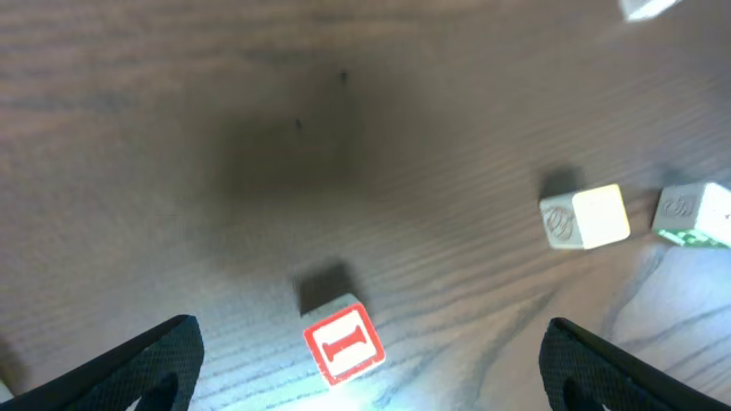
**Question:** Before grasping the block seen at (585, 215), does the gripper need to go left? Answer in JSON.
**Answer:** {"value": false}

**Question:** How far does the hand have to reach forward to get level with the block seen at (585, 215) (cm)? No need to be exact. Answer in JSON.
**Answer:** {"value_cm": 10}

